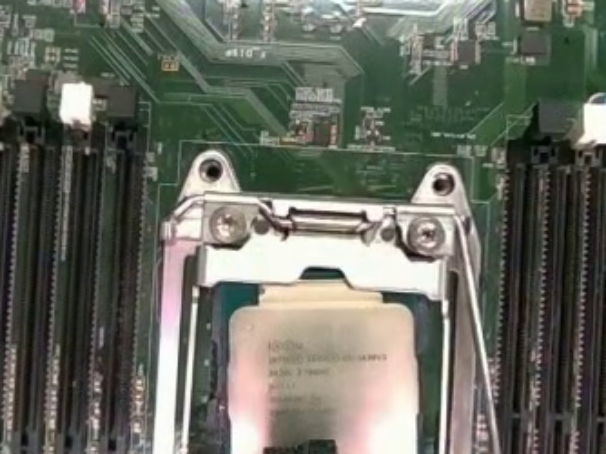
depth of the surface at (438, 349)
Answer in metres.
The surface at (438, 349) sits about 0.173 metres away.

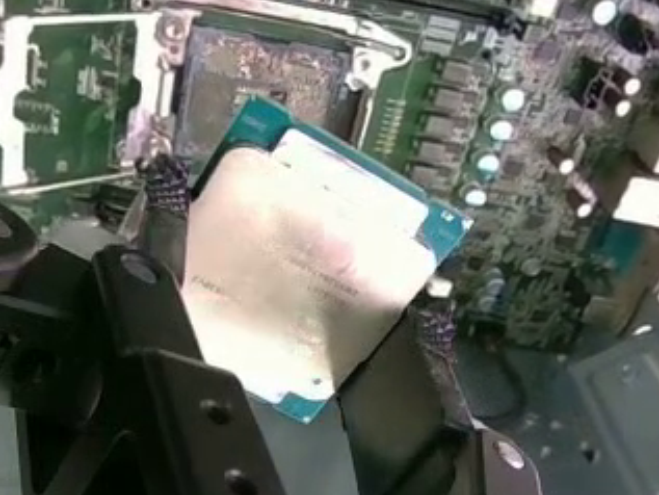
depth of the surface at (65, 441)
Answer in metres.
The surface at (65, 441) sits about 0.103 metres away.

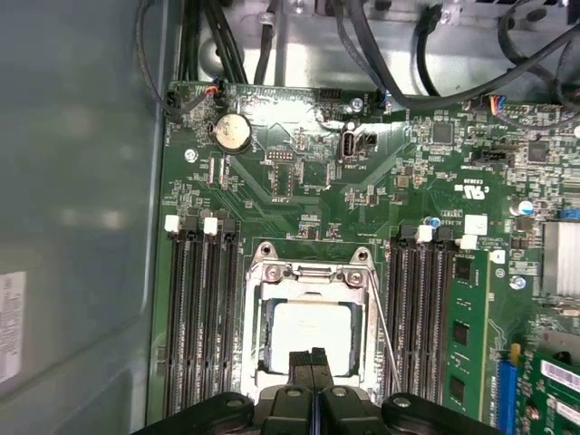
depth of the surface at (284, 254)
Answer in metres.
The surface at (284, 254) sits about 0.207 metres away.

